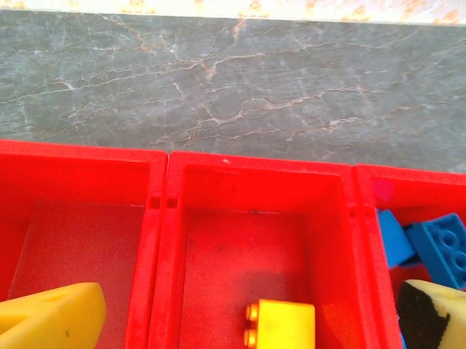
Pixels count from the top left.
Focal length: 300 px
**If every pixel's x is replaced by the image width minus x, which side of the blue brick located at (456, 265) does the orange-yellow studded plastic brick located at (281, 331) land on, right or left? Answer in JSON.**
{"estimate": "right"}

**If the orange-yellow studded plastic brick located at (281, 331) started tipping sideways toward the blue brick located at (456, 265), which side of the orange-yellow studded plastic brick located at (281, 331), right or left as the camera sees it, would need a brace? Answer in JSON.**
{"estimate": "right"}

